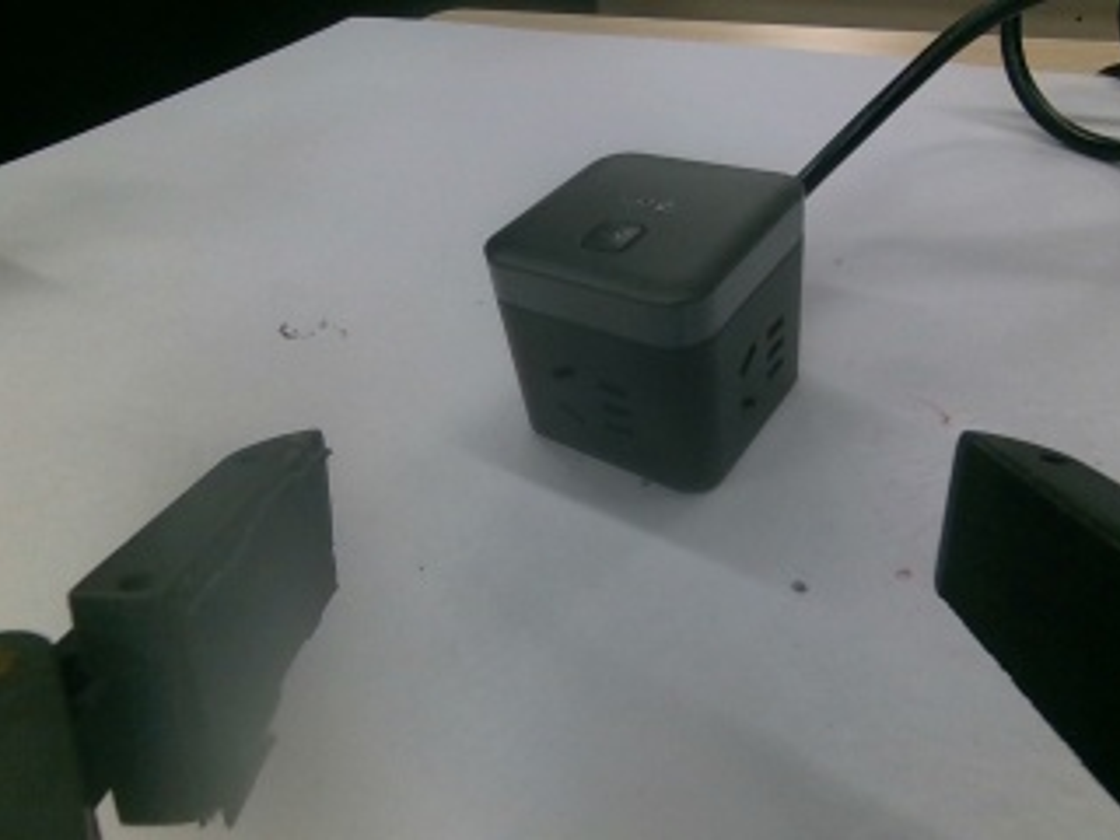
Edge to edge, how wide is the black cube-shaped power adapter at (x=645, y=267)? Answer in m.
About 0.073 metres across.
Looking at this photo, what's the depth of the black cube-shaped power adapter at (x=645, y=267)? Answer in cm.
It's 15.8 centimetres away.
